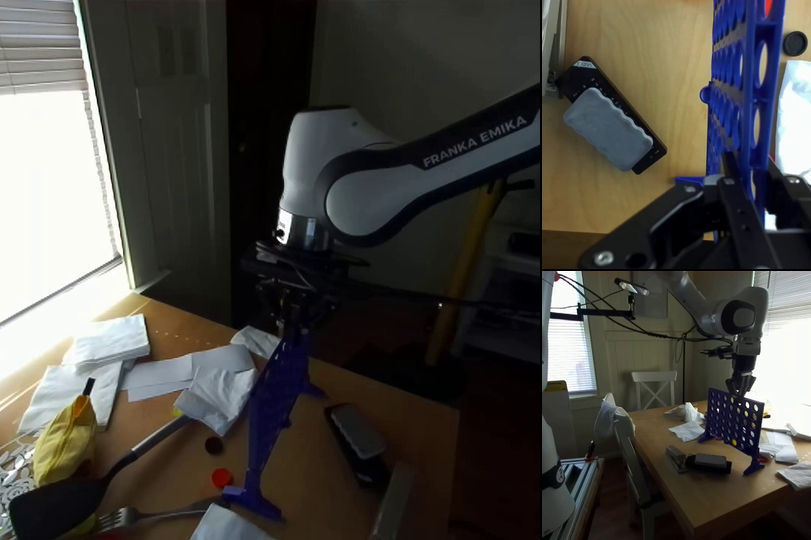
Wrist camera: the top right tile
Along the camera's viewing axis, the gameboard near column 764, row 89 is twelve centimetres out.
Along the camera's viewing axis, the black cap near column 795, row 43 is thirty-four centimetres out.
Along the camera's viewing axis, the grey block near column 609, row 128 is thirty-four centimetres out.
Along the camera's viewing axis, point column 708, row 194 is twelve centimetres out.
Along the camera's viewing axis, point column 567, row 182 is forty-one centimetres out.
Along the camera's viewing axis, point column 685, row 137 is thirty-nine centimetres out.
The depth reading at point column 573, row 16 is thirty-five centimetres.
